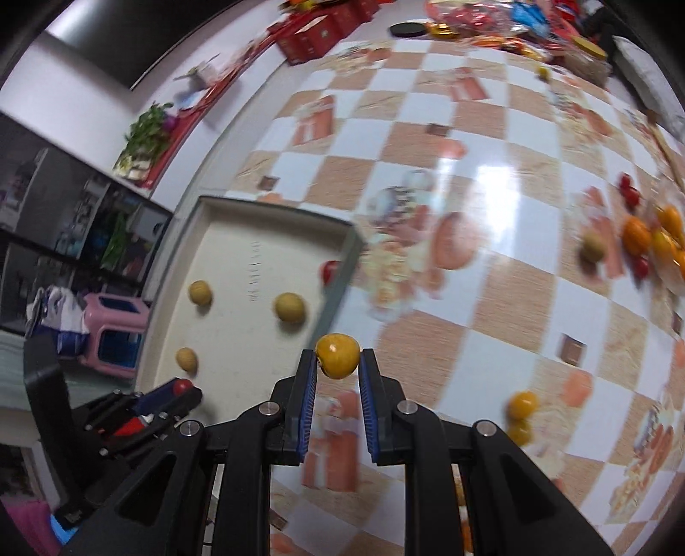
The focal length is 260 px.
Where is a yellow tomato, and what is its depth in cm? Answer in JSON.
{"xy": [337, 355], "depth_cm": 11.3}
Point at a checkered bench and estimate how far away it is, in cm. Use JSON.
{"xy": [492, 205], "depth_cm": 19.0}
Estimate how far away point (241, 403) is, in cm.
22.6
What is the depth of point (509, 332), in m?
0.165
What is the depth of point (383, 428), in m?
0.066
